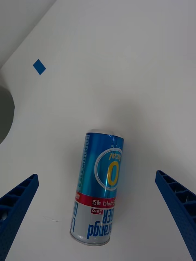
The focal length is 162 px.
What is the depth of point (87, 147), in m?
0.204
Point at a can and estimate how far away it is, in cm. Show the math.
Pixel: (100, 183)
Opposite edges: (88, 245), (105, 133)
Span in the image = √((105 − 88)² + (245 − 133)²) = 113 px
Physical span ≈ 12.8 cm
Depth = focal length × physical span / span in the image = 162 × 12.8 / 113 = 18.4 cm
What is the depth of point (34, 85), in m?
0.333
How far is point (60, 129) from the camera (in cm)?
28.6
